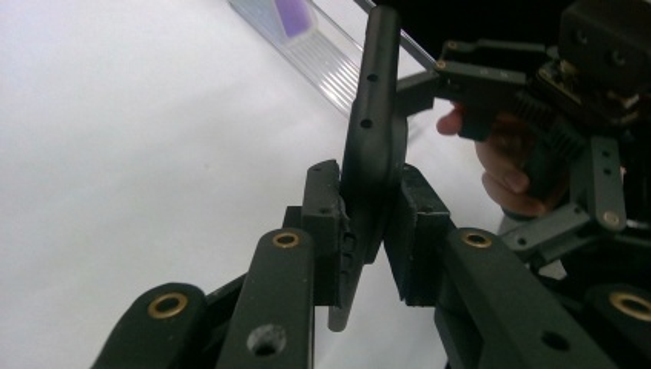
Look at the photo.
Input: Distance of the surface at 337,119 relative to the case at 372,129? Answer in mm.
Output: Approximately 282 millimetres.
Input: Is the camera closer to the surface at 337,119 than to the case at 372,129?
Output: Nope.
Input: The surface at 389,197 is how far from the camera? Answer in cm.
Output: Approximately 9.2 centimetres.
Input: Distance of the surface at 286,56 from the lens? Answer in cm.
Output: Approximately 38.2 centimetres.
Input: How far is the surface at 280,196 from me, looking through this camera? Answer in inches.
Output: Approximately 11.1 inches.
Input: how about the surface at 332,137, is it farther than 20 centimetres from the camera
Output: Yep.
